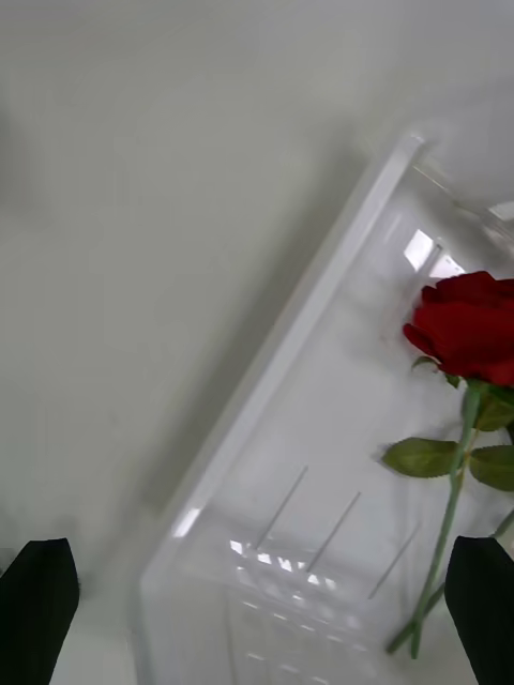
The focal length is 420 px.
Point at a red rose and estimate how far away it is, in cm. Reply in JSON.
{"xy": [468, 324], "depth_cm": 23.7}
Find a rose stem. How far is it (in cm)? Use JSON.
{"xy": [431, 605], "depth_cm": 33.6}
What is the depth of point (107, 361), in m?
0.273
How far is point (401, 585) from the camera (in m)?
0.330
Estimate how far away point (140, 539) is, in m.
0.299
